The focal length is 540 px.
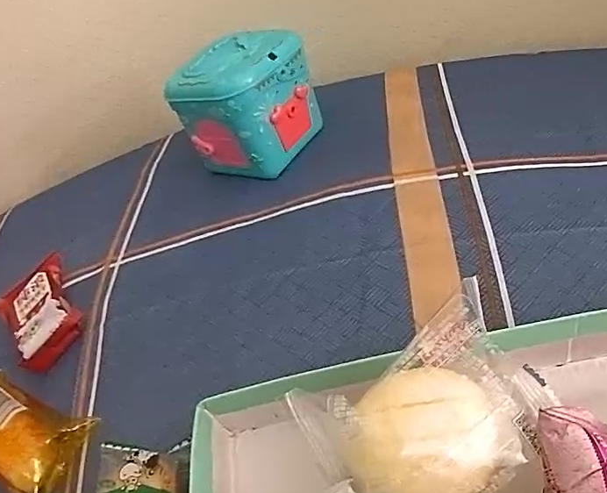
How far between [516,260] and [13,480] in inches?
11.51

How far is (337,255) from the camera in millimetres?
303

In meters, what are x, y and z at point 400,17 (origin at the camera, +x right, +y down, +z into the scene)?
(0.072, -0.206, 0.441)

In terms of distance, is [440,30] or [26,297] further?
[440,30]

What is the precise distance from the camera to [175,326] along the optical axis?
30.8cm

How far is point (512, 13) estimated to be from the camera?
424 millimetres

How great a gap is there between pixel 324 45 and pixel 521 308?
317 millimetres

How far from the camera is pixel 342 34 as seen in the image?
0.46m

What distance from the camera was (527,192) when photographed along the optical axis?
29.6 cm

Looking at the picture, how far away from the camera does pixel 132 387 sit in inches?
11.42

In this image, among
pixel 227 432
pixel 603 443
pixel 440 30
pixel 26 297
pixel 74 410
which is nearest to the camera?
pixel 603 443

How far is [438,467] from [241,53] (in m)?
0.29

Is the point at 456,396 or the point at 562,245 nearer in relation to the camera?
the point at 456,396

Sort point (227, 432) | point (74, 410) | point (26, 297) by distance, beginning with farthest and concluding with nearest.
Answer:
1. point (26, 297)
2. point (74, 410)
3. point (227, 432)

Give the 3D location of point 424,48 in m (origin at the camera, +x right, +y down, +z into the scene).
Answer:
(0.096, -0.182, 0.455)

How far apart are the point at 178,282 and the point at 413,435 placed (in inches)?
8.07

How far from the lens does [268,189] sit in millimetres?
370

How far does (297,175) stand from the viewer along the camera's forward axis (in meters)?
0.37

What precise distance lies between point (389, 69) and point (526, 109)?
15.0 centimetres

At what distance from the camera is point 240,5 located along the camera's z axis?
44.4cm

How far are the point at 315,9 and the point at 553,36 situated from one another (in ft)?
0.68

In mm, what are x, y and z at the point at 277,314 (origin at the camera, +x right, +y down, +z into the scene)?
(-14, 36, 287)

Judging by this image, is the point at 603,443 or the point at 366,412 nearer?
the point at 603,443
